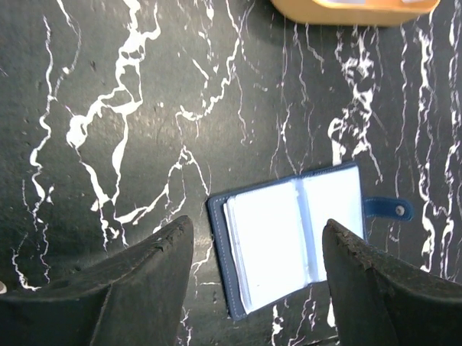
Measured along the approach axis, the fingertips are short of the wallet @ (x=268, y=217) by 7.1 centimetres.
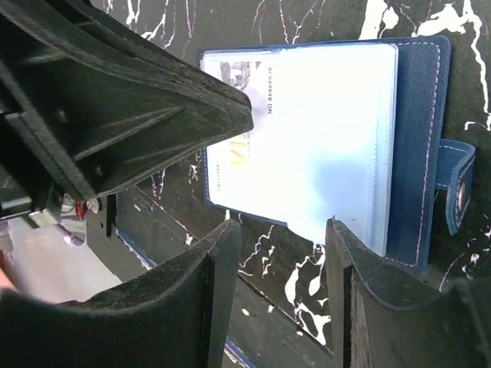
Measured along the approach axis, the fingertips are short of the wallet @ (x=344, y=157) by 3.8 centimetres.
